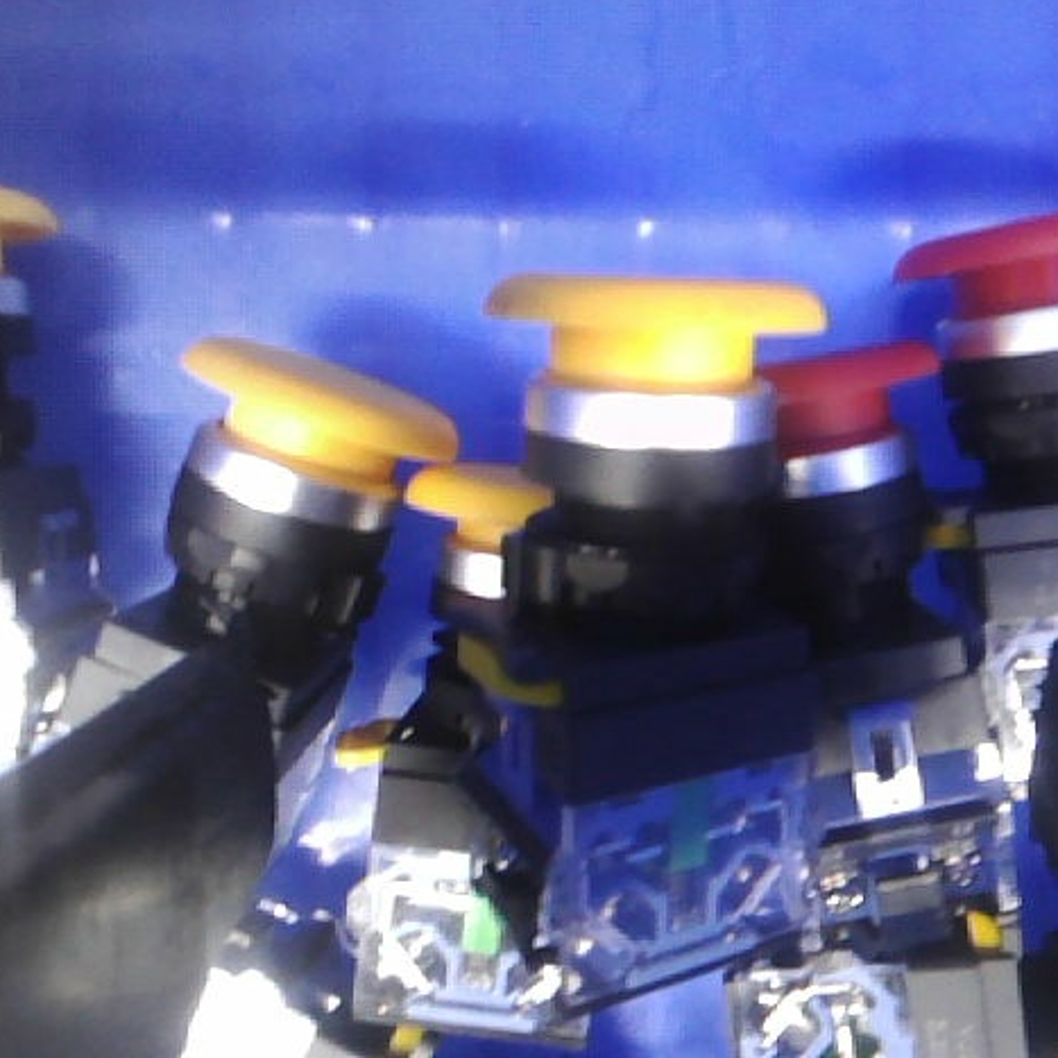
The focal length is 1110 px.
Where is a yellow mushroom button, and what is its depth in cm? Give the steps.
Position in the image: (624, 331)
Edges: (653, 391), (656, 280)
Apparent size = √((656 - 653)² + (391 - 280)²) = 111 px
True size ≈ 1.2 cm
Distance = focal length × true size / apparent size = 1110 × 1.2 / 111 = 12.0 cm
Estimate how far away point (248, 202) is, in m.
0.176
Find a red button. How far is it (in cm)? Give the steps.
Position in the image: (1036, 263)
Edges: (1036, 219), (1049, 304)
Apparent size = √((1049 - 1036)² + (304 - 219)²) = 86 px
True size ≈ 1.1 cm
Distance = focal length × true size / apparent size = 1110 × 1.1 / 86 = 14.2 cm
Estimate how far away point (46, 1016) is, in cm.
7.3
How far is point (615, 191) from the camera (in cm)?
17.7
